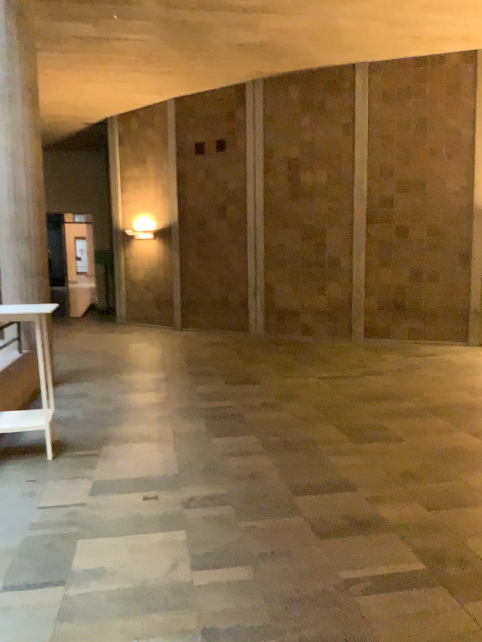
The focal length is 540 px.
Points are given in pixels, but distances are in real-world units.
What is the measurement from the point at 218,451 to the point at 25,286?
2049 millimetres

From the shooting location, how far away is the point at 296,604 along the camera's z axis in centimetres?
240

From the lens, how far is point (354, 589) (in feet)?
8.23

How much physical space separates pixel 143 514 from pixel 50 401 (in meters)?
1.59

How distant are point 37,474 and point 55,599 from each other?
60.1 inches

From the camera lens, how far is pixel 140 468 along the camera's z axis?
3.92 meters

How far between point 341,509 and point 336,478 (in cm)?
45

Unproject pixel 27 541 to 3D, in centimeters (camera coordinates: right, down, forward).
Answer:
(-117, 126, 296)

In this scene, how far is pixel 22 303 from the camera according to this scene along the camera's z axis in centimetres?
433

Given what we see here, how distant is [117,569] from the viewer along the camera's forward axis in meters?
2.69

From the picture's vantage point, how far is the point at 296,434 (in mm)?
4664

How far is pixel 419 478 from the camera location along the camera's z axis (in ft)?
12.2

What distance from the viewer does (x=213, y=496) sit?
3484 millimetres

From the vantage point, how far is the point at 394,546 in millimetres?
2855

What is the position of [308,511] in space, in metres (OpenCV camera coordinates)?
(0.42, 1.21, 3.27)

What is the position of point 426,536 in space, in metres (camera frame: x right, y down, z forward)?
(1.03, 1.22, 2.95)
